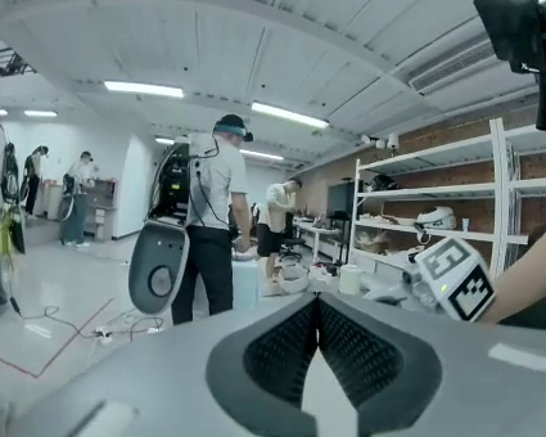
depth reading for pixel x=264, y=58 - 2.0 m
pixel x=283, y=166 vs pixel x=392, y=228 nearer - pixel x=392, y=228
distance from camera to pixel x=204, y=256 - 1.2 m
